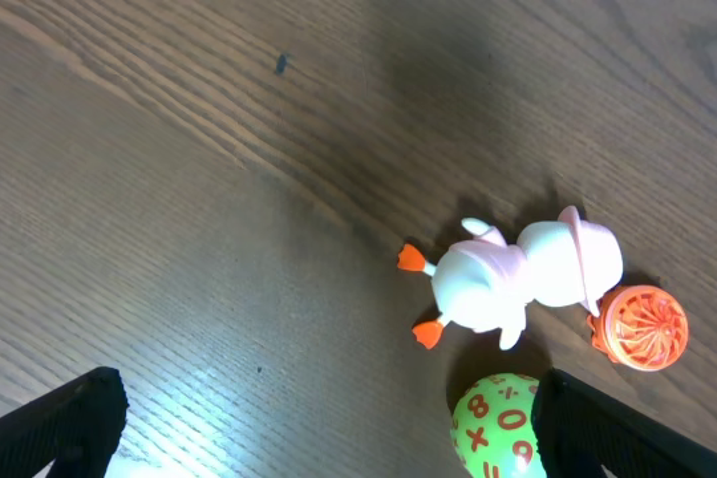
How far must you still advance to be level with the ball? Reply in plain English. The forward offset of the ball from the gripper's fingertips along the gripper's axis is 8.0cm.
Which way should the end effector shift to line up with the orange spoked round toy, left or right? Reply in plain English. To line up with the orange spoked round toy, the gripper must shift right.
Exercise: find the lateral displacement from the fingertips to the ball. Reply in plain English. The lateral move that lines the hand up with the ball is 8.8cm to the right.
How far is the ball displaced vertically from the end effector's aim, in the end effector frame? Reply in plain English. Relative to where the jaws point in the wrist view, the ball is 11.4cm down.
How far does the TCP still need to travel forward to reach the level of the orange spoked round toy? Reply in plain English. Looking down the gripper's axis, the fingertips are behind the orange spoked round toy by 14.1cm.
